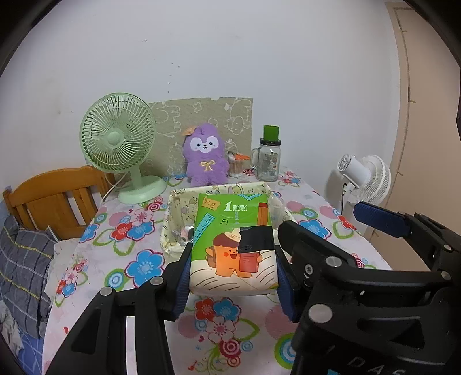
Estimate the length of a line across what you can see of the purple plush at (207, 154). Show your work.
Real size ≈ 12.6 cm
Edges: (185, 158), (223, 152)
Size in pixels = √((223 − 185)² + (158 − 152)²) = 38 px
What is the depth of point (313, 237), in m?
0.082
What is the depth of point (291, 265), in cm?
8.9
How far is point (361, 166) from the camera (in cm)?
62.9
